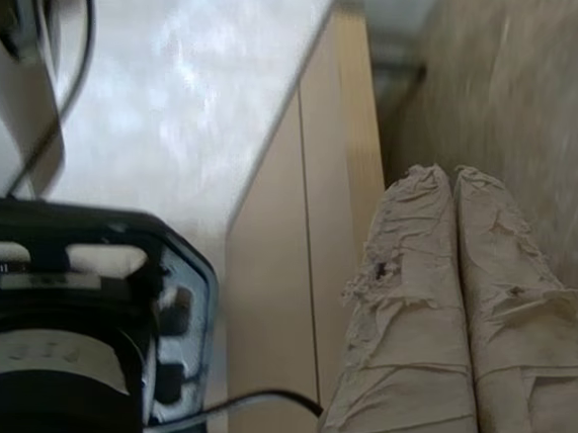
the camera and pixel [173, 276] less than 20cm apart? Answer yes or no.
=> No
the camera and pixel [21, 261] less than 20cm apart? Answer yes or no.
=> No
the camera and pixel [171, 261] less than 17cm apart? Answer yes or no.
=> No
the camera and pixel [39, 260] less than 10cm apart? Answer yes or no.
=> No
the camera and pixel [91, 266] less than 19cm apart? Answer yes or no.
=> No
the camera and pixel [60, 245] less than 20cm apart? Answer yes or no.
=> No
